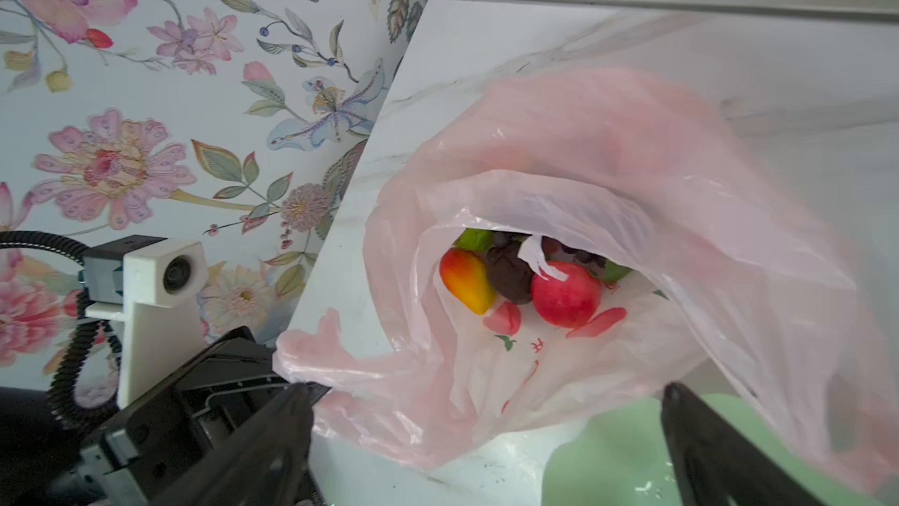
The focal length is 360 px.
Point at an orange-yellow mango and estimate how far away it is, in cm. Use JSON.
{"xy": [466, 280], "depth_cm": 39.8}
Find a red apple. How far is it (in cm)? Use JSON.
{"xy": [567, 292], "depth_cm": 31.1}
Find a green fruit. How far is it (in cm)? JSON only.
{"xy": [475, 239], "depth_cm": 40.6}
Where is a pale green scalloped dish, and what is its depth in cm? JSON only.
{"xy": [605, 478], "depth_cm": 28.8}
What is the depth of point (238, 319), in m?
0.658
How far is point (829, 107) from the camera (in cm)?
27.9
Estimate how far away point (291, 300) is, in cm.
71.9
